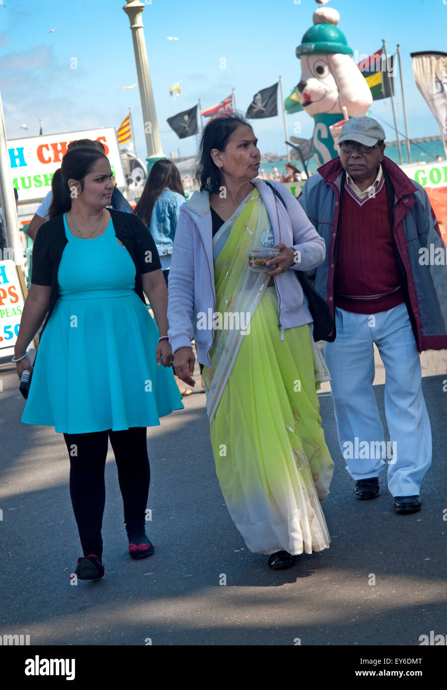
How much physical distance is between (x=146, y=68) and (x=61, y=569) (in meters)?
12.9

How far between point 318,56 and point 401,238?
492 inches

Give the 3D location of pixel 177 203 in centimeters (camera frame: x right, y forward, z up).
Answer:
(-43, 759, 129)

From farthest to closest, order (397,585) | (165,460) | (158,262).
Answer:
(165,460) > (158,262) > (397,585)

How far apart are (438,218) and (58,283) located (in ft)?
15.3

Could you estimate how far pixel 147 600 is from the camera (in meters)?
3.64

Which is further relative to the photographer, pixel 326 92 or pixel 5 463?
pixel 326 92

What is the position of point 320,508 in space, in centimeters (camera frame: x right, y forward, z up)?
(44, 377, -74)

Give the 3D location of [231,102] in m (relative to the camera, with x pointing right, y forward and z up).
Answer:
(0.40, 40.66, 11.91)

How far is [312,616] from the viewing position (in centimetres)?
325

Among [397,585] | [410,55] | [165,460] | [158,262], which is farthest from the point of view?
[410,55]

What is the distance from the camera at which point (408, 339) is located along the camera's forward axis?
14.8 ft

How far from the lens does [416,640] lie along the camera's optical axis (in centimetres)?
294

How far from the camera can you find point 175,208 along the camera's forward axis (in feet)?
24.9

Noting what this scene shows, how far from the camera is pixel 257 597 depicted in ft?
11.5

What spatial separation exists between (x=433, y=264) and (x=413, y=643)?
216cm

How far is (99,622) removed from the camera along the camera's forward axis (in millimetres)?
3467

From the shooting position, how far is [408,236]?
4418 mm

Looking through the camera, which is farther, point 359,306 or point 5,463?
point 5,463

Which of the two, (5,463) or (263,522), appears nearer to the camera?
(263,522)

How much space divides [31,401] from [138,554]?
0.94 metres

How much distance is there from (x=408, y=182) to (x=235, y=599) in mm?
2328
